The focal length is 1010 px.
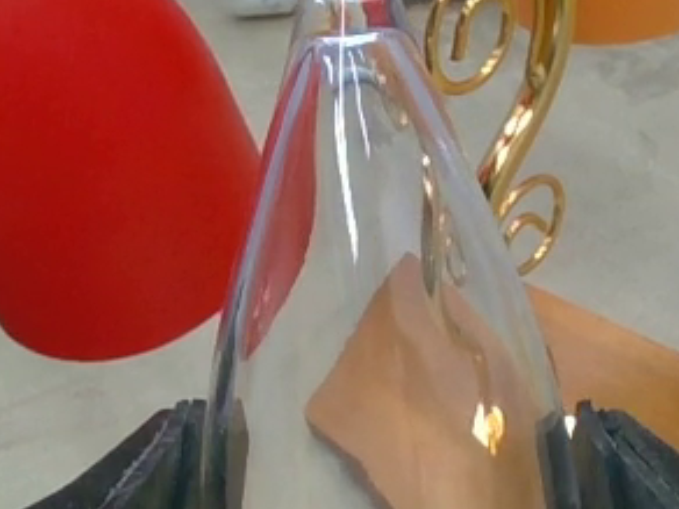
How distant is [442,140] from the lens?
12.4 centimetres

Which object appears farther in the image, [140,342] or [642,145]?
[642,145]

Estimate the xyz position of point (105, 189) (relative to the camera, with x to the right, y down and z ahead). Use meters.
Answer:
(-0.051, -0.015, 0.229)

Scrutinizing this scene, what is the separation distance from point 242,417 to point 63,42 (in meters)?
0.121

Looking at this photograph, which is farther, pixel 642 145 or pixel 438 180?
pixel 642 145

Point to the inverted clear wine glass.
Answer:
(389, 414)

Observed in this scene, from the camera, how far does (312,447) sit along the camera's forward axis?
119mm

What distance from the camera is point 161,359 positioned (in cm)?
49.0

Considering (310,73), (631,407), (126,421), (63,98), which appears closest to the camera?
(310,73)

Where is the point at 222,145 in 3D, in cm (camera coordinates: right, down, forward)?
(-2.8, -2.7, 24.8)

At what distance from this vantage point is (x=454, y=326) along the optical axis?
12.2cm

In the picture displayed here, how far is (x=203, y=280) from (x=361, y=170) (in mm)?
144

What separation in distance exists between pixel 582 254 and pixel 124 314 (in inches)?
10.73

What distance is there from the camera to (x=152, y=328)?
258mm

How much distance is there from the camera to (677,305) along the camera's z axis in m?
0.437

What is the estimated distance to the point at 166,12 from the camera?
0.776ft

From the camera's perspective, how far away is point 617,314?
441mm

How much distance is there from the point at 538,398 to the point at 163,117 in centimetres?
13.0
